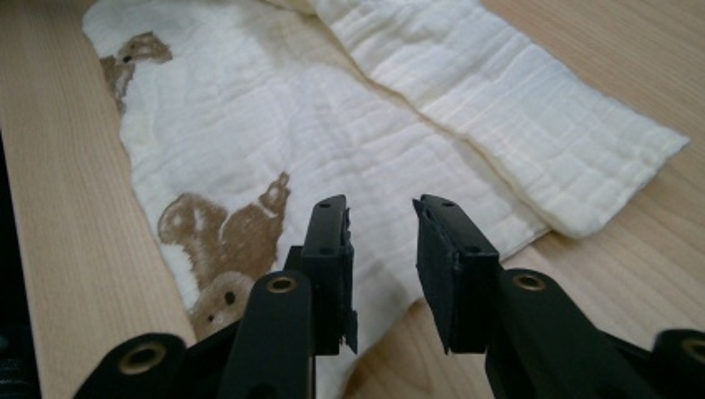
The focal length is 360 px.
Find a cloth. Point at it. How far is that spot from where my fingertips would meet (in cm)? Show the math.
Where the fingertips would meet: at (380, 220), depth ≈ 11.2 cm
Cloth: at (300, 102), depth ≈ 18.8 cm
Forward = object depth − fingertip depth = 18.8 − 11.2 = 7.6 cm
Right of the fingertips ≈ -3.6 cm
Down from the fingertips ≈ -5.7 cm
Straight-line distance = √(forward² + right² + down²) = √(7.6² + (-3.6)² + (-5.7)²) = 10.2 cm
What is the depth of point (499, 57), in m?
0.20
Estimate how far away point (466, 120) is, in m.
0.18
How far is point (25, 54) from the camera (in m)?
0.23
